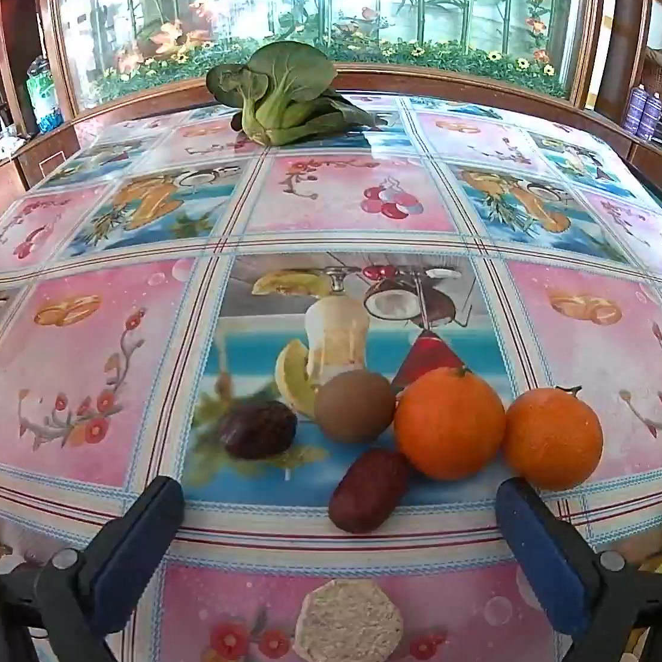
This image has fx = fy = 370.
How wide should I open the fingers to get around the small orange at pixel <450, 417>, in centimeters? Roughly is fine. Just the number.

3

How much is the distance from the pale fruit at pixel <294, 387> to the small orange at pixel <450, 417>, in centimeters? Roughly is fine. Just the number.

6

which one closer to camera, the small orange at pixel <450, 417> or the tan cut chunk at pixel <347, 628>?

tan cut chunk

